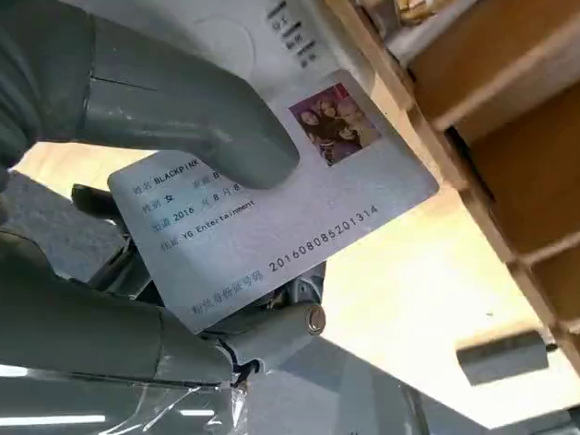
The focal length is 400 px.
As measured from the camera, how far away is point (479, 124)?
0.151 metres

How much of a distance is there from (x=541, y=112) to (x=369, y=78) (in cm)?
6.3

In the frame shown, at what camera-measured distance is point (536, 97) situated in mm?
143

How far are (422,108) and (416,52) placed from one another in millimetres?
29

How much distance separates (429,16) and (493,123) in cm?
5.3

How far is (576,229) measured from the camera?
0.110 m

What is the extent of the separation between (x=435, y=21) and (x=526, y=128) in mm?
54

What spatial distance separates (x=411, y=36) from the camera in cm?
12.5

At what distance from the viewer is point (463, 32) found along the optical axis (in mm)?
119

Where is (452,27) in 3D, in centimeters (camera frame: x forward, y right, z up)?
(12.3, 5.0, 5.9)

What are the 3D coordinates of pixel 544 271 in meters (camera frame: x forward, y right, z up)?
(0.126, 0.081, -0.017)

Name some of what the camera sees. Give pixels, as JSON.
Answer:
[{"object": "white sensor", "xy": [241, 34]}, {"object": "pale ID card", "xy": [305, 228]}]

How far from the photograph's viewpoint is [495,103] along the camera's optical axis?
0.145 meters

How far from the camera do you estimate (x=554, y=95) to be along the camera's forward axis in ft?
0.468

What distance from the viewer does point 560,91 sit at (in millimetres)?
141
